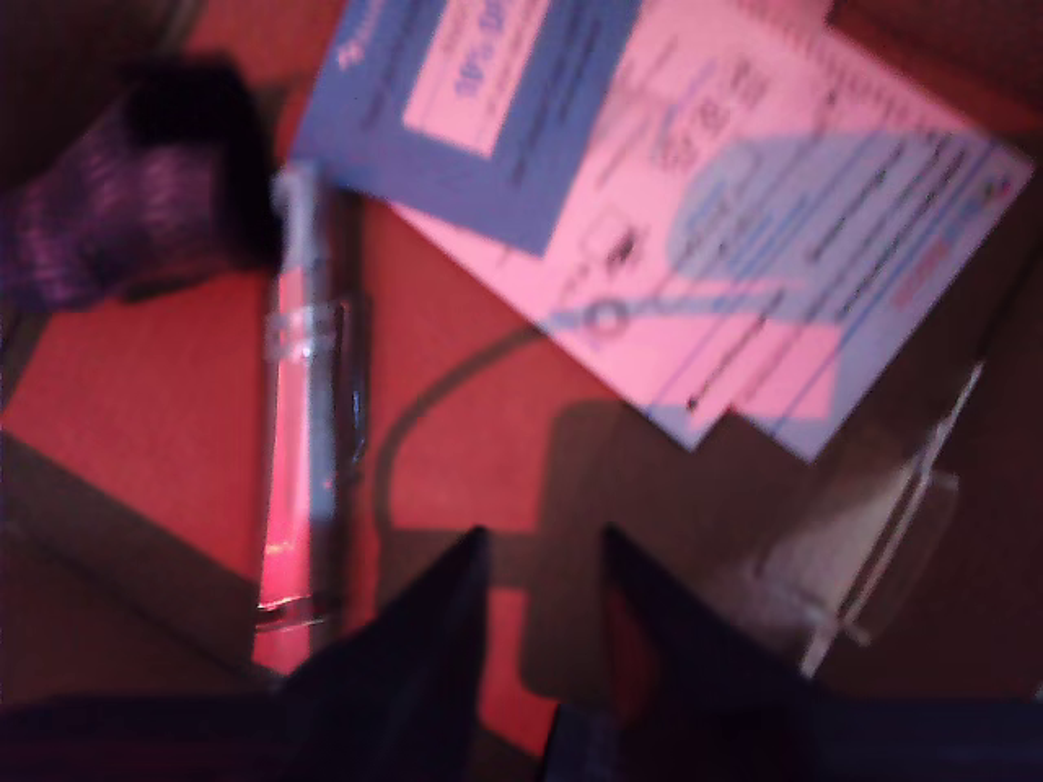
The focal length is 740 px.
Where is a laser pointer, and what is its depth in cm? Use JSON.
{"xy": [305, 473], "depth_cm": 16.5}
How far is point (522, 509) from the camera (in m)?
0.171
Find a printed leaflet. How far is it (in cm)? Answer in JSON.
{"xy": [685, 196], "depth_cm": 16.8}
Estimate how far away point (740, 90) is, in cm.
16.8
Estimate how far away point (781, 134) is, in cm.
16.7
